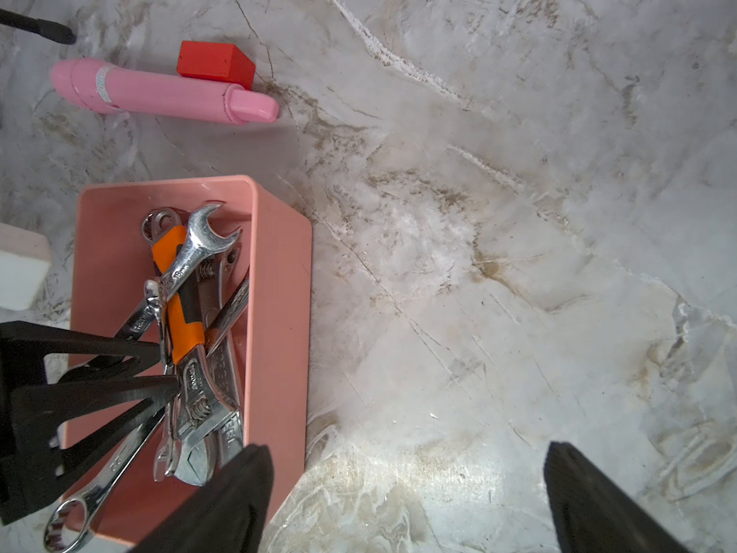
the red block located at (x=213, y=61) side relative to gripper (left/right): left
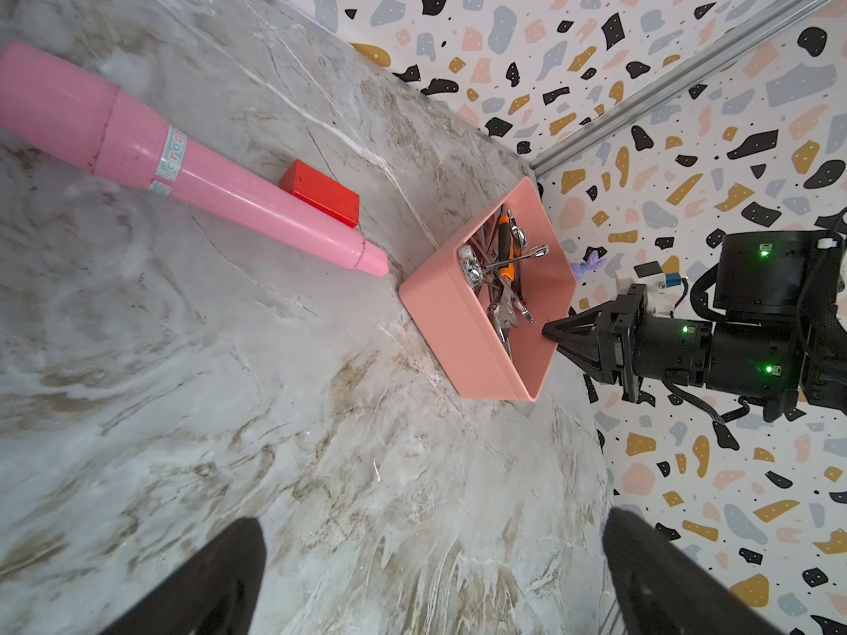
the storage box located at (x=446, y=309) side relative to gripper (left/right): right
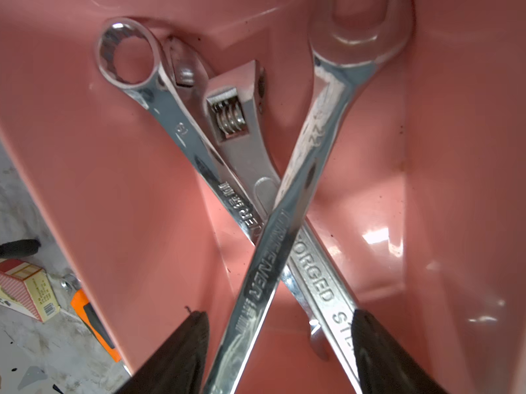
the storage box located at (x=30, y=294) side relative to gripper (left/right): left
